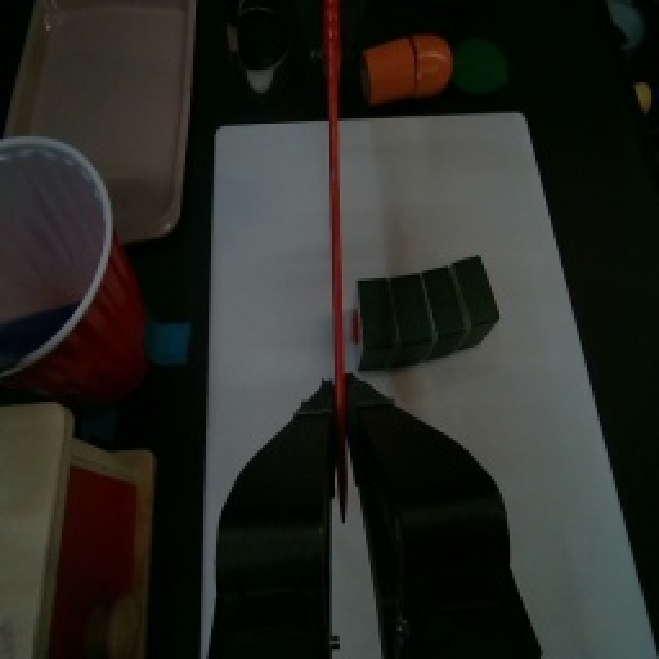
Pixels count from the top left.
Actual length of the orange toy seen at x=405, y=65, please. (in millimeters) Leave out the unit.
73

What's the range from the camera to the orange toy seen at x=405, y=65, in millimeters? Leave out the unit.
321

